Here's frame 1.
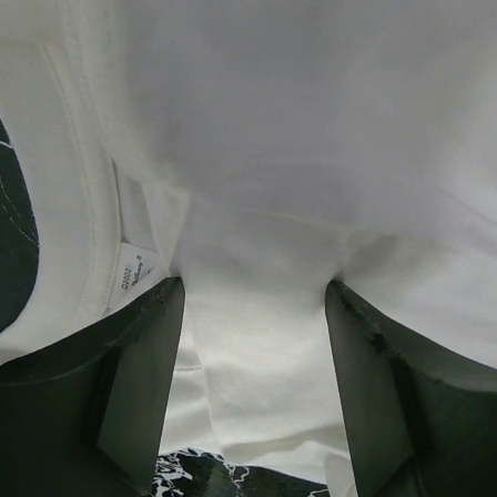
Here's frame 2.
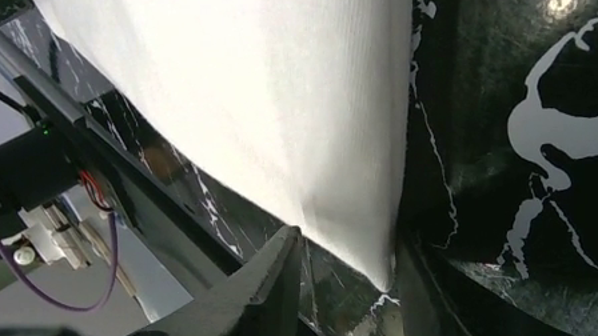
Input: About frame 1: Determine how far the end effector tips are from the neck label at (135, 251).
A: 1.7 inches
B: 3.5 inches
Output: A
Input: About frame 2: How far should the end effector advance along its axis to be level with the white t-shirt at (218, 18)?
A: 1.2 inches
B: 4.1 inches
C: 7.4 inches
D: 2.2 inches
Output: A
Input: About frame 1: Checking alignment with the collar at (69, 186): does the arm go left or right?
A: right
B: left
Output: B
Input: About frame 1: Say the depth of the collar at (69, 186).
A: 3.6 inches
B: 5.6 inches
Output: B
